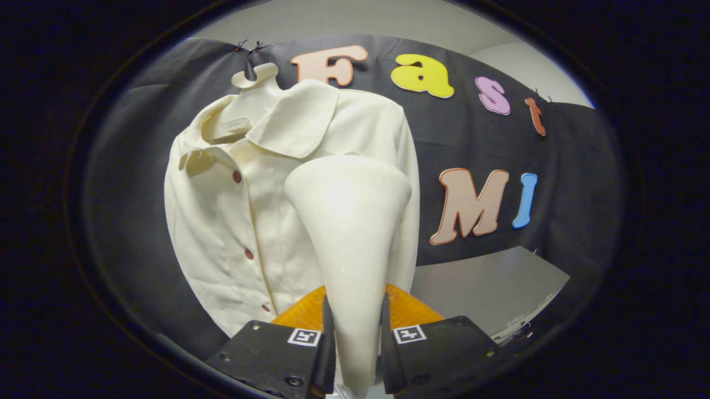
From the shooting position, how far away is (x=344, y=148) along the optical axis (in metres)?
0.17

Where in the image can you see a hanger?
(255, 75)

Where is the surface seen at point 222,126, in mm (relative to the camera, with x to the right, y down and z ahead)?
(-192, -126, 168)

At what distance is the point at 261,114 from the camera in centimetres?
17.0

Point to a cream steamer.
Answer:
(350, 221)

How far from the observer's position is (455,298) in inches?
11.41

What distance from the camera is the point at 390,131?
0.573 ft

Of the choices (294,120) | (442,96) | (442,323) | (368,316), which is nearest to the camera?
(442,323)

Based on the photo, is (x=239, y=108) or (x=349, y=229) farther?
(x=239, y=108)

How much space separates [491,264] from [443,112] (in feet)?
1.89

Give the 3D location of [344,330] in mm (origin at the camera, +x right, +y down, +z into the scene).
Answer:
(-11, 97, 90)

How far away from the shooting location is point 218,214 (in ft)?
0.54

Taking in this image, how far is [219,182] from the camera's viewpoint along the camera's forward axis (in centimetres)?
15.9

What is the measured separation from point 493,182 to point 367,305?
0.68 meters

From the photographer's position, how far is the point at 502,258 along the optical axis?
1.332 feet

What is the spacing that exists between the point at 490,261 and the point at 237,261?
23.63 inches

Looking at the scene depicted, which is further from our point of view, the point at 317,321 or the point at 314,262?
the point at 314,262

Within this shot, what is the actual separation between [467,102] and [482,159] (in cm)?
25.5

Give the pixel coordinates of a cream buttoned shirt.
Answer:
(233,221)

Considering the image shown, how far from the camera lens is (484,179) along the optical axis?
0.53m
